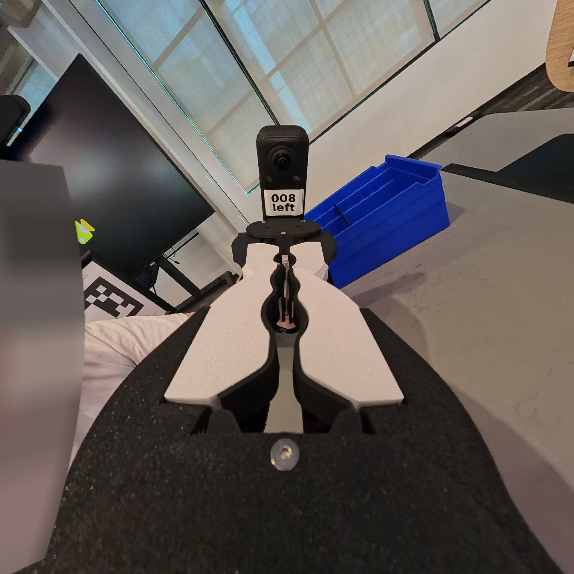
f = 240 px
As seen in the photo, which lies farther from the camera: point (248, 62) or point (334, 386)?
point (248, 62)

Distance from camera to point (33, 77): does it exceed 5 metres? Return a boolean.
false

Let me know the depth of point (317, 146). (Unit: m) Leave out the unit.
2.55

Range to point (186, 271)? (Unit: m) Leave out the unit.
3.24

What's the range from the camera to point (273, 59)? (Unit: m) Leave out the unit.
2.25

Length of the straight line joining point (273, 59) and point (334, 386)? (Unit: m) Leave out the unit.
3.07

Looking at this photo, what's the depth of point (244, 101)? (Unit: m) Leave out the unit.
2.40

